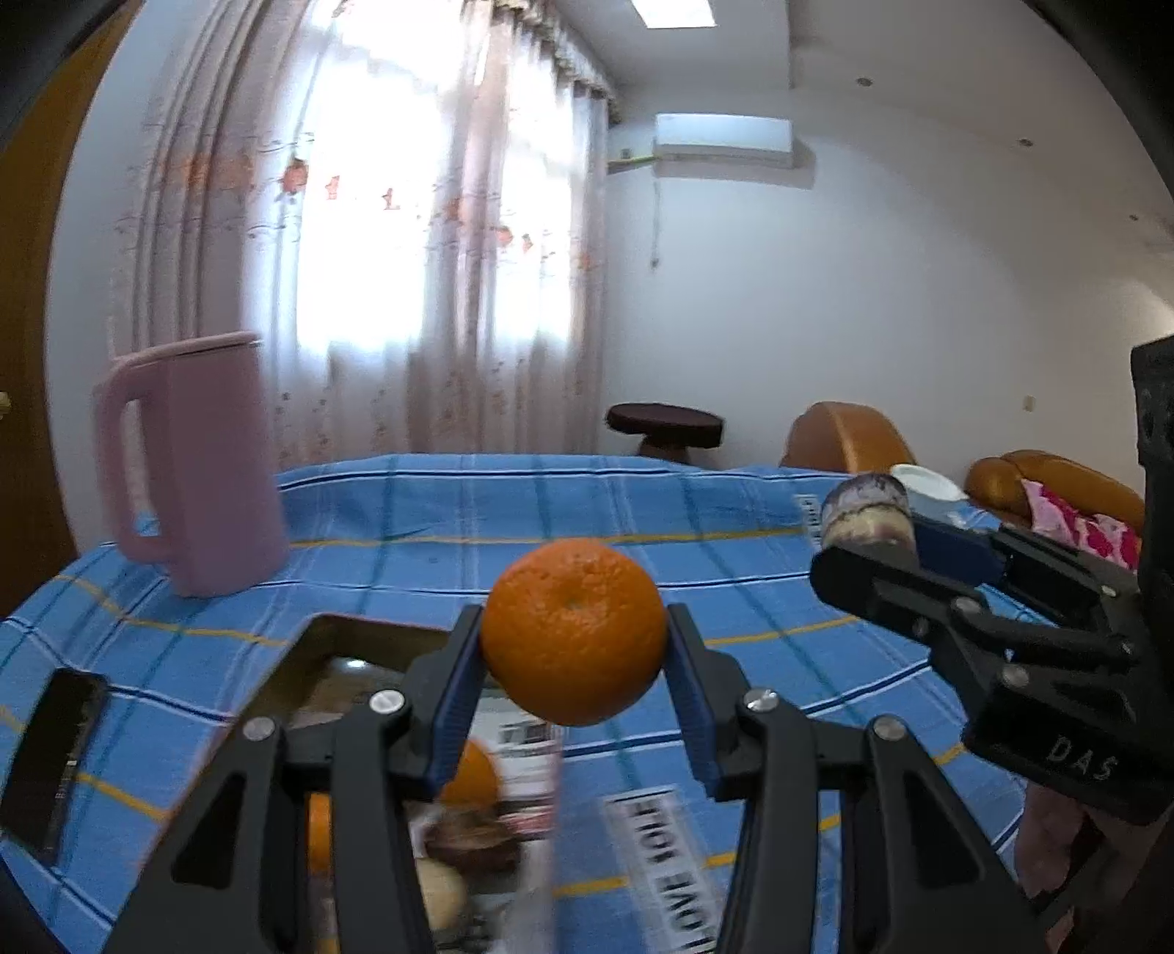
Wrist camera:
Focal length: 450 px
Width of the orange at (572, 621) greater than 0.9 in?
a. Yes b. No
a.
Which has more distance from the camera: the pink jug or the orange at (572, 621)?
a. the pink jug b. the orange
a.
